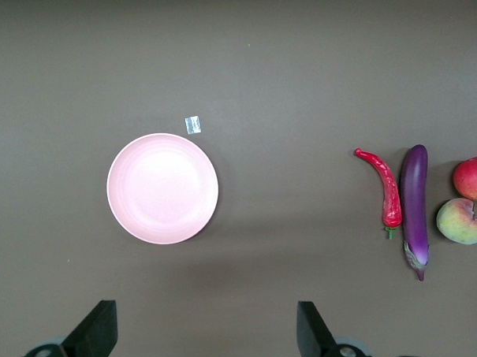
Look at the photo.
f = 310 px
what depth is the small white tag at
Use centimetres. No need to be exact. Say it as you would aloud.
Answer:
fifty-five centimetres
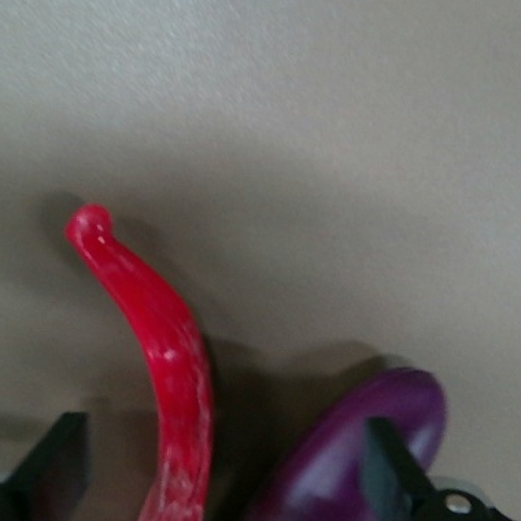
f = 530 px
what depth is the red chili pepper at
Use centimetres. No need to be exact. Say it as you would aloud.
Answer:
fifteen centimetres
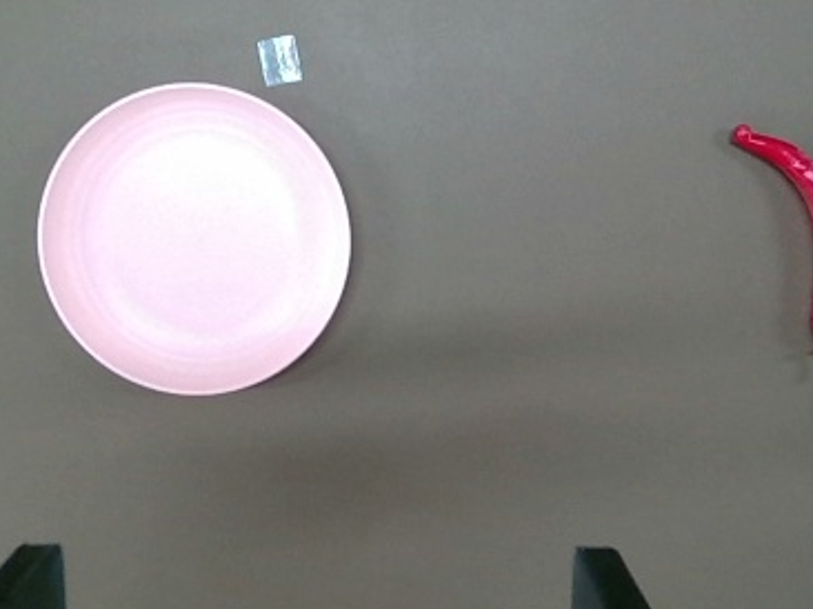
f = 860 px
what depth is the pink plate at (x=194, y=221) at
Use centimetres. No need to be exact. Say it as you would aloud.
Answer:
fifty-six centimetres
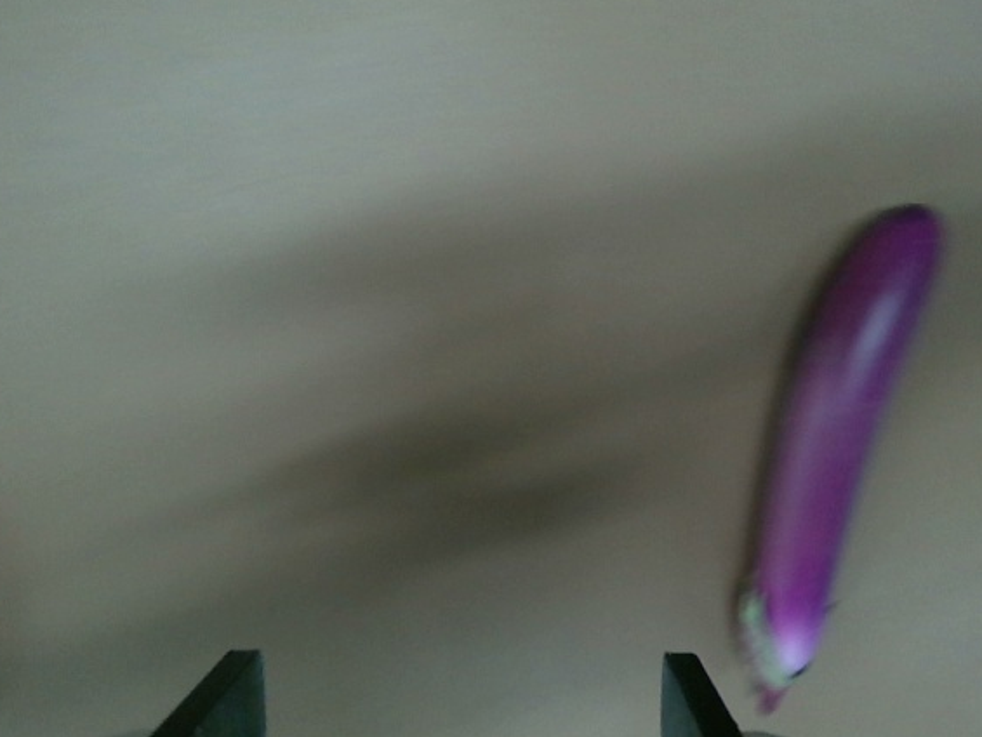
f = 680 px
what depth is the long purple eggplant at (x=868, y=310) at
Use centimetres. No need to be exact. Say it as you would aloud.
Answer:
twenty-six centimetres
